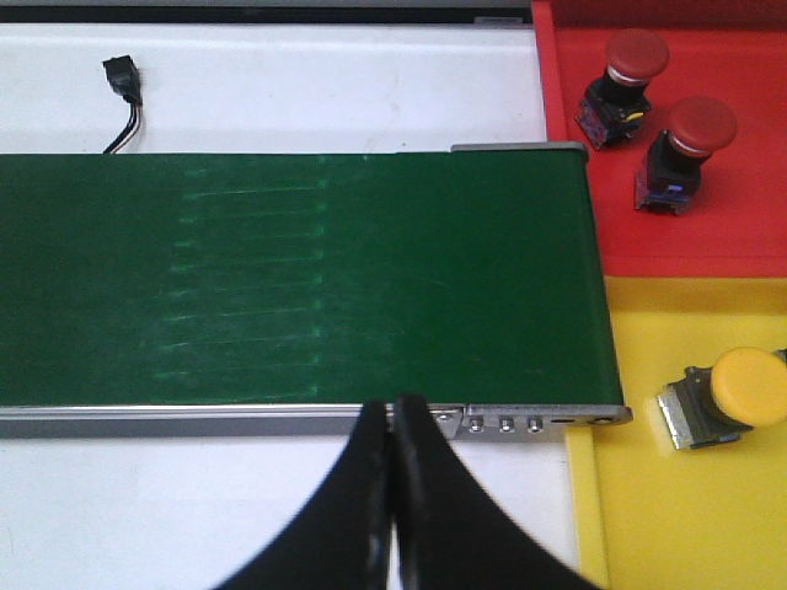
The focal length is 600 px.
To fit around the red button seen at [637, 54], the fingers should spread 0.04 meters.
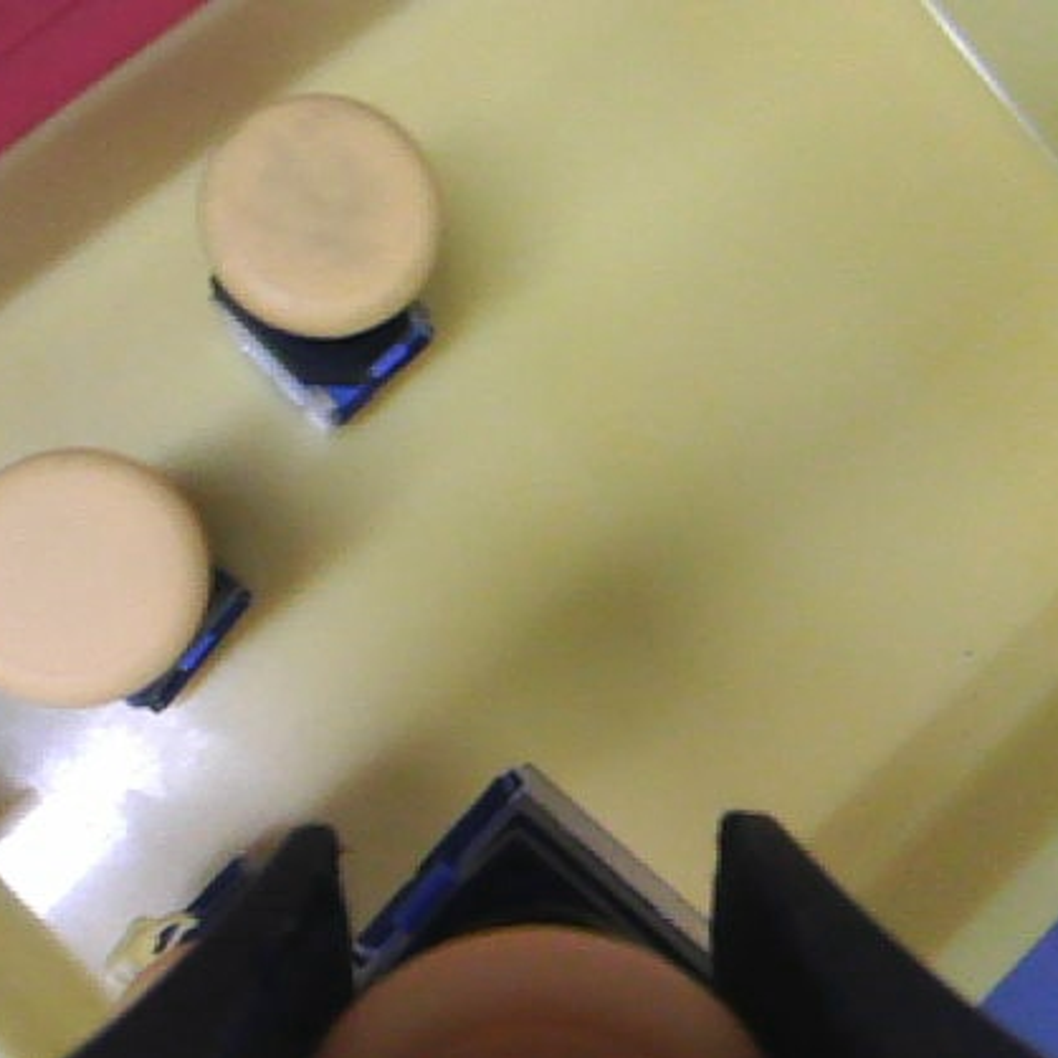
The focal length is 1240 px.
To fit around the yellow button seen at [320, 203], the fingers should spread 0.04 meters.
